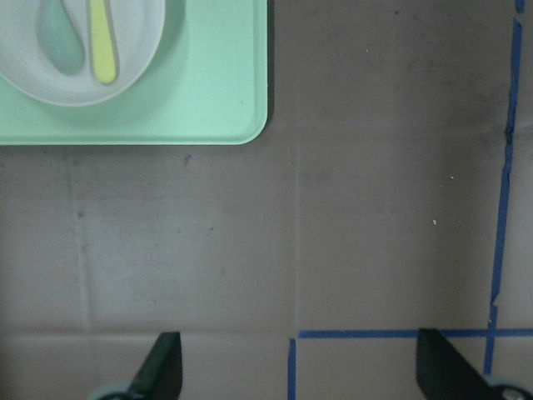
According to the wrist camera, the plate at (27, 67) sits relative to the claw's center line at 0.18 metres up.
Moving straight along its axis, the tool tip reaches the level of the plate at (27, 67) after 0.27 metres.
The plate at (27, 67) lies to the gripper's left.
